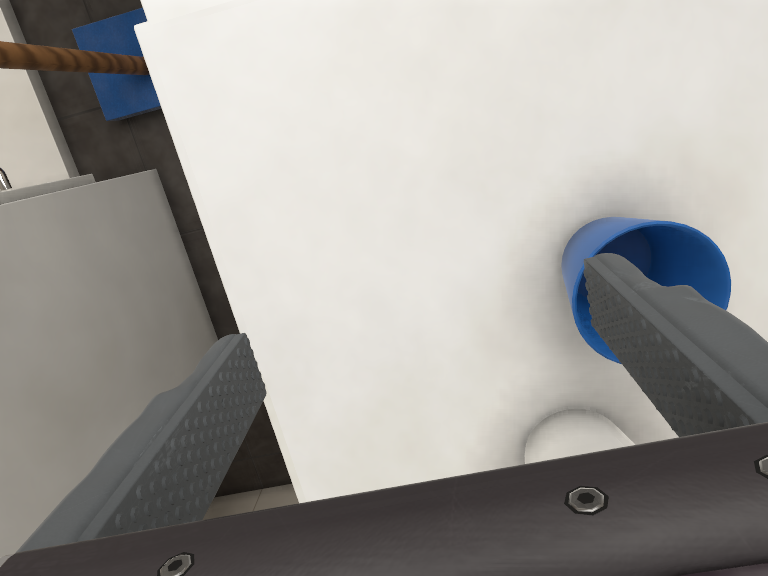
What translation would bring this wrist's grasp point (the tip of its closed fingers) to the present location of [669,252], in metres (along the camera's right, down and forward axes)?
(0.167, -0.036, 0.164)

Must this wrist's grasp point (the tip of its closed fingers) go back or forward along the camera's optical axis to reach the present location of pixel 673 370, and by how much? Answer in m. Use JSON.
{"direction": "back", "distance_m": 0.071}

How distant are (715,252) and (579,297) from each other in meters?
0.094

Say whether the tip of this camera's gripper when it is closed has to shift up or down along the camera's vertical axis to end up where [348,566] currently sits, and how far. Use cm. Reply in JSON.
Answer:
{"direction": "down", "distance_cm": 1.8}

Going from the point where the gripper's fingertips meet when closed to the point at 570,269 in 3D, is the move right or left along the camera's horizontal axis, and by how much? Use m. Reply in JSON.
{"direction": "right", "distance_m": 0.100}

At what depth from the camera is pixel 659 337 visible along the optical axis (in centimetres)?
12.0

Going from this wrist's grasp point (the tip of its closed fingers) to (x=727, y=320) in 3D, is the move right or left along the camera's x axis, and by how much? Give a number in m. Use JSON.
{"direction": "right", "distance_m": 0.060}

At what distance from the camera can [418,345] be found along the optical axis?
0.405 metres

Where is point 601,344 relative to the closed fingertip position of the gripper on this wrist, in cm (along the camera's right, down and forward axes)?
(11.6, 1.9, 14.1)

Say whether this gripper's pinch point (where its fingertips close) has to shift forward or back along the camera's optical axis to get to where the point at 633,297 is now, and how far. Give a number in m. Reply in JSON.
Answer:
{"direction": "back", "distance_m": 0.047}

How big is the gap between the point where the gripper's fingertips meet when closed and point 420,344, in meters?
0.222

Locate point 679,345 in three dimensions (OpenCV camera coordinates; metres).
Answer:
(0.059, 0.011, 0.112)

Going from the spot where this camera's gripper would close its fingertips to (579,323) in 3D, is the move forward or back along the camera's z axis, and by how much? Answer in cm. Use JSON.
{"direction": "forward", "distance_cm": 12.9}

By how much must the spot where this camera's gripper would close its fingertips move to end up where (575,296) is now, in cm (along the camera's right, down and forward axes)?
(9.5, -0.9, 12.4)

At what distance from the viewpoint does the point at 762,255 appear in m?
0.371

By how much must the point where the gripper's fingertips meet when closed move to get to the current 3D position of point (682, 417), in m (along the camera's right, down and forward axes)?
(0.051, 0.013, -0.068)

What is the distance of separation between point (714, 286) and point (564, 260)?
86mm

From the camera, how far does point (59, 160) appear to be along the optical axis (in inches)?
47.32

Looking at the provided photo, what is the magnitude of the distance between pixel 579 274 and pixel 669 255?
8.6cm

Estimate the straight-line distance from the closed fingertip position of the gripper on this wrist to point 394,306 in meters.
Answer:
0.212
